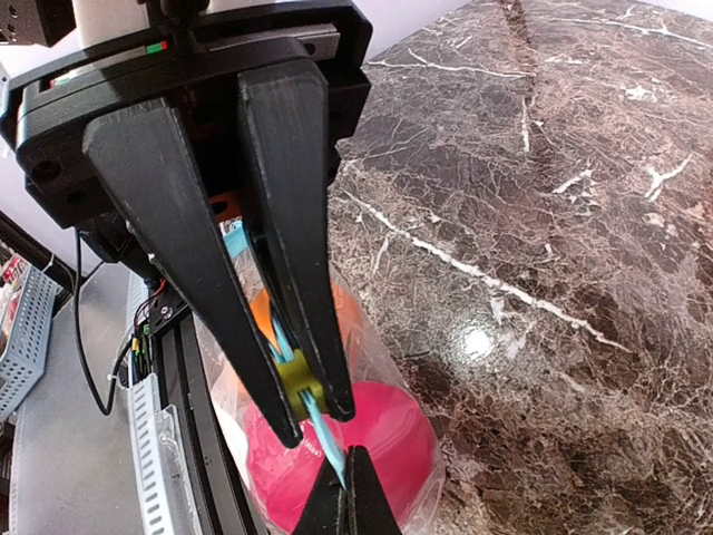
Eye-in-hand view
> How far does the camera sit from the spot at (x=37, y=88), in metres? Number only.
0.059
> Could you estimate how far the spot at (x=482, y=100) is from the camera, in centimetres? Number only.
35.2
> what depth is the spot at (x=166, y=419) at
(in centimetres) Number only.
29.7
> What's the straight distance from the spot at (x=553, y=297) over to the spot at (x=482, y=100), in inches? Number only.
9.4
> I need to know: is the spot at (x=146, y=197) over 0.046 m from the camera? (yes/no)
Yes
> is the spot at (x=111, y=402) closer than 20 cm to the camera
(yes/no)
No
